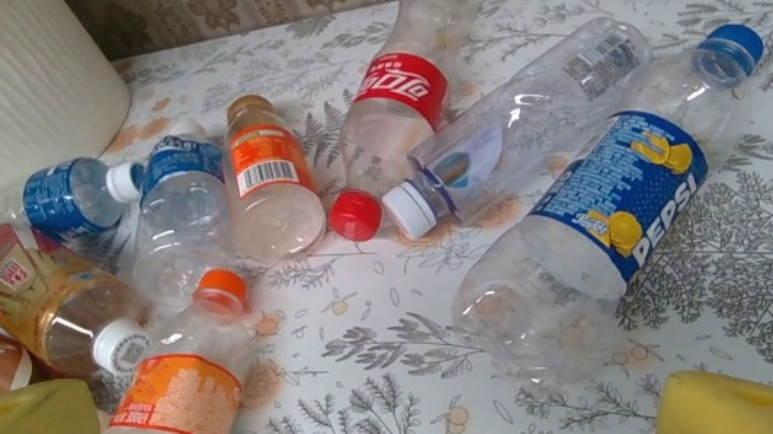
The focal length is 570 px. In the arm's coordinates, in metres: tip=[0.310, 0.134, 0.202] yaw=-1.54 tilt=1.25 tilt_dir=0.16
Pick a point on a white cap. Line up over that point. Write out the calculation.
White cap: pixel (409, 211)
Spot straight below the gripper: below the image
Error right in the image ≈ -0.033 m
Error up in the image ≈ 0.178 m
Image right, in the arm's axes = (cos(yaw), sin(yaw)) = (cos(-1.54), sin(-1.54)) = (0.031, -1.000)
Image up, in the arm's axes = (-sin(yaw), cos(yaw)) = (1.000, 0.031)
Move = error right × image right + error up × image up = -0.033 × (0.031, -1.000) + 0.178 × (1.000, 0.031) = (0.177, 0.039) m
Goal = tip + move = (0.310, 0.134) + (0.177, 0.039) = (0.487, 0.173) m
Distance to move = √(0.177² + 0.039²) = 0.181 m
Lined up before moving (within 0.02 m)? 0.181 ≥ 0.02, so no
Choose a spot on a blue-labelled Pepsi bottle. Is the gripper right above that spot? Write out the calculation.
Blue-labelled Pepsi bottle: pixel (621, 202)
Spot straight below the gripper: below the image
Error right in the image ≈ 0.071 m
Error up in the image ≈ 0.133 m
Image right, in the arm's axes = (cos(yaw), sin(yaw)) = (cos(-1.54), sin(-1.54)) = (0.031, -1.000)
Image up, in the arm's axes = (-sin(yaw), cos(yaw)) = (1.000, 0.031)
Move = error right × image right + error up × image up = 0.071 × (0.031, -1.000) + 0.133 × (1.000, 0.031) = (0.135, -0.067) m
Goal = tip + move = (0.310, 0.134) + (0.135, -0.067) = (0.445, 0.067) m
Distance to move = √(0.135² + (-0.067)²) = 0.151 m
Lined up (within 0.02 m)? 0.151 ≥ 0.02, so no
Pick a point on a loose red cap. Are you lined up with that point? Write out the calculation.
Loose red cap: pixel (355, 217)
Spot straight below the gripper: below the image
Error right in the image ≈ -0.064 m
Error up in the image ≈ 0.182 m
Image right, in the arm's axes = (cos(yaw), sin(yaw)) = (cos(-1.54), sin(-1.54)) = (0.031, -1.000)
Image up, in the arm's axes = (-sin(yaw), cos(yaw)) = (1.000, 0.031)
Move = error right × image right + error up × image up = -0.064 × (0.031, -1.000) + 0.182 × (1.000, 0.031) = (0.180, 0.070) m
Goal = tip + move = (0.310, 0.134) + (0.180, 0.070) = (0.490, 0.204) m
Distance to move = √(0.180² + 0.070²) = 0.193 m
Lined up (within 0.02 m)? 0.193 ≥ 0.02, so no
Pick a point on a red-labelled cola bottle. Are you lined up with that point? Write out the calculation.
Red-labelled cola bottle: pixel (395, 100)
Spot straight below the gripper: below the image
Error right in the image ≈ -0.029 m
Error up in the image ≈ 0.252 m
Image right, in the arm's axes = (cos(yaw), sin(yaw)) = (cos(-1.54), sin(-1.54)) = (0.031, -1.000)
Image up, in the arm's axes = (-sin(yaw), cos(yaw)) = (1.000, 0.031)
Move = error right × image right + error up × image up = -0.029 × (0.031, -1.000) + 0.252 × (1.000, 0.031) = (0.251, 0.037) m
Goal = tip + move = (0.310, 0.134) + (0.251, 0.037) = (0.561, 0.171) m
Distance to move = √(0.251² + 0.037²) = 0.254 m
Lined up (within 0.02 m)? 0.254 ≥ 0.02, so no
